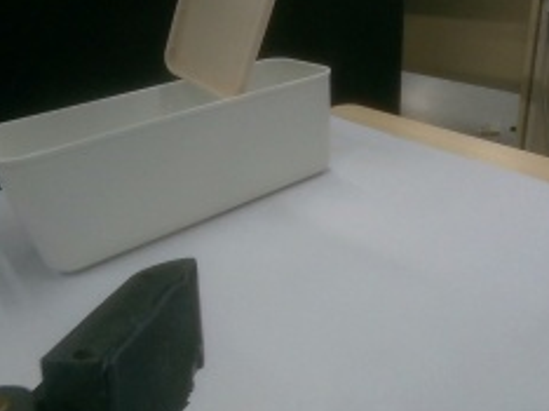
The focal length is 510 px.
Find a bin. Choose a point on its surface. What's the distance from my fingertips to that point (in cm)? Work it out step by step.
Where the fingertips would meet: at (379, 283), depth ≈ 11.2 cm
Bin: at (160, 158), depth ≈ 37.8 cm
Forward = object depth - fingertip depth = 37.8 - 11.2 = 26.6 cm
Right of the fingertips ≈ -14.1 cm
Down from the fingertips ≈ -7.7 cm
Straight-line distance = √(forward² + right² + down²) = √(26.6² + (-14.1)² + (-7.7)²) = 31.1 cm
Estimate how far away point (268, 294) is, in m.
0.340
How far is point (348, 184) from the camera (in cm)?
47.2
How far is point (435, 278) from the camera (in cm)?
34.4
